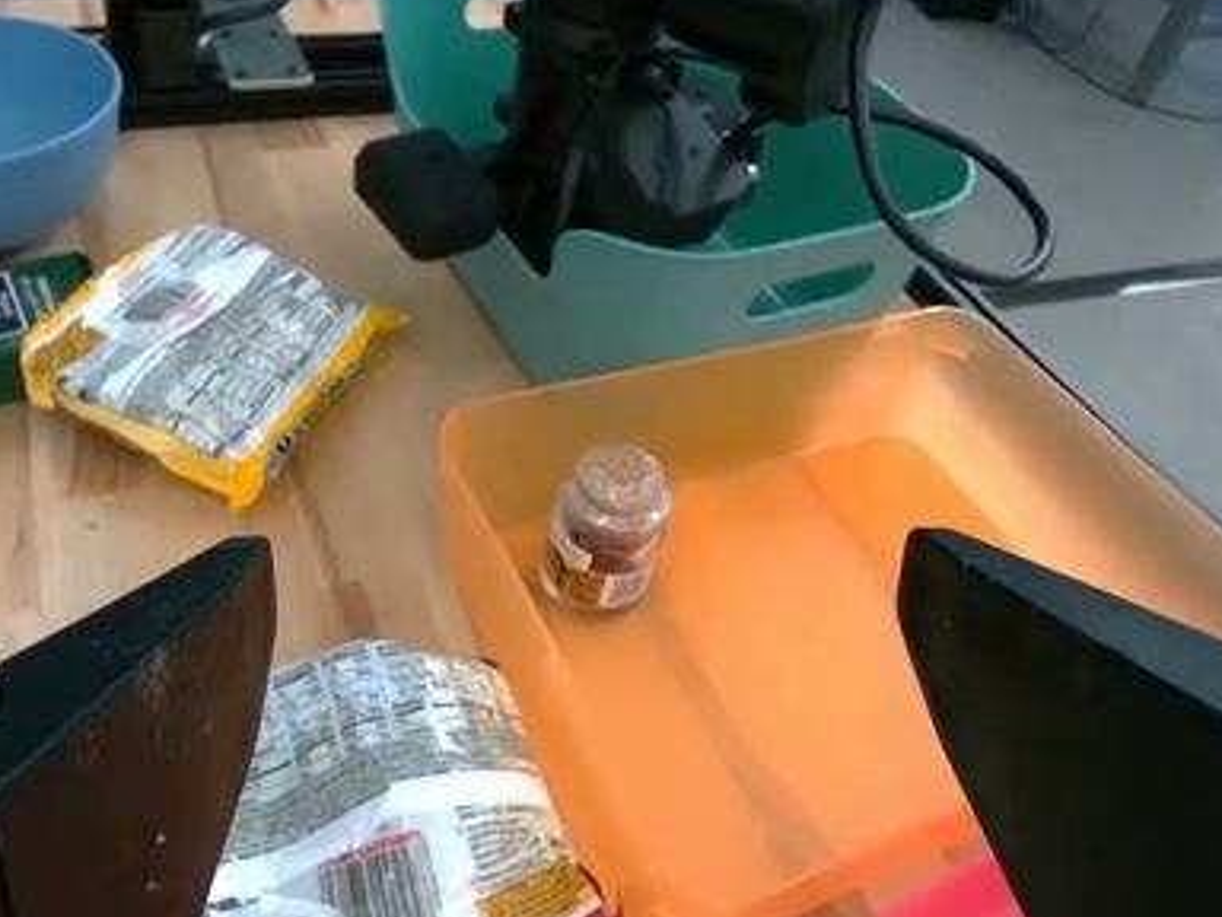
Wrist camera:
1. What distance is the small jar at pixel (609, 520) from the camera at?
Close to 354 millimeters.
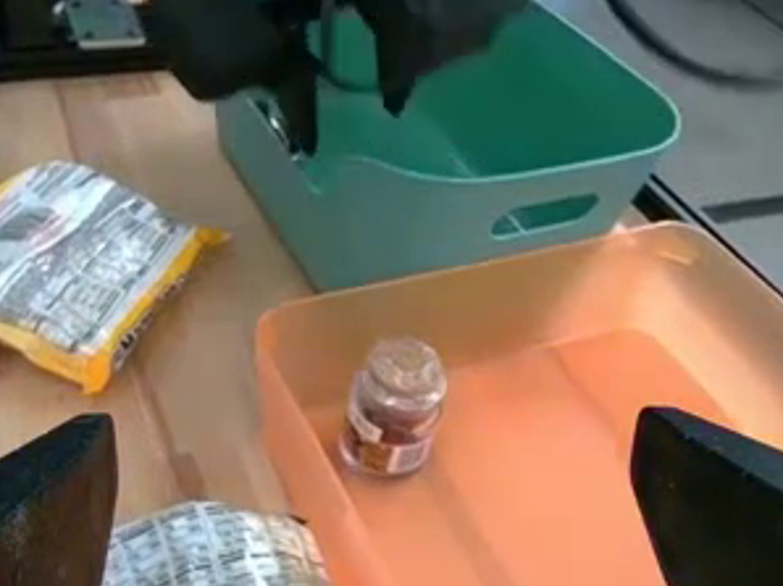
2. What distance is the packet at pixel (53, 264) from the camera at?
Close to 411 millimeters.
